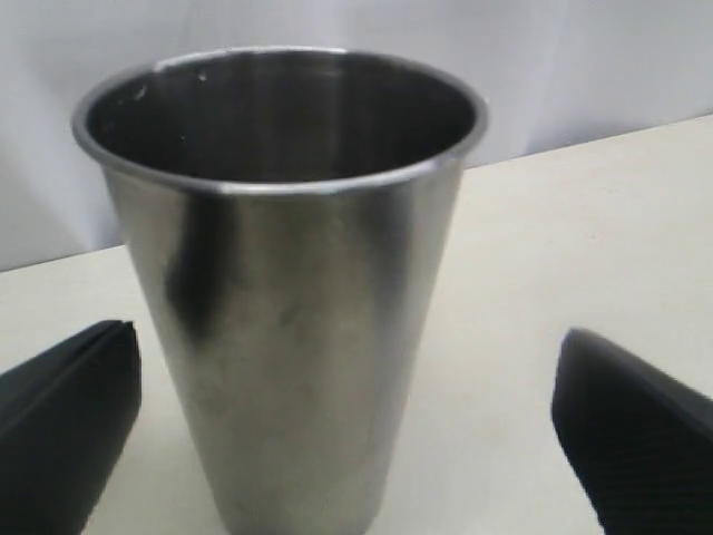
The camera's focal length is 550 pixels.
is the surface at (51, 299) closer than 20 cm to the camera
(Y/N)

N

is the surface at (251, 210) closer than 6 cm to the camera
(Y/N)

N

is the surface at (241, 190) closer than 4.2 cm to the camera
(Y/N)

N

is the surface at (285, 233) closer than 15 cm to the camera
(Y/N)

Y

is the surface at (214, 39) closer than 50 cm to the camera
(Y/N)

Y

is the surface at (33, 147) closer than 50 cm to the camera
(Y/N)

Y

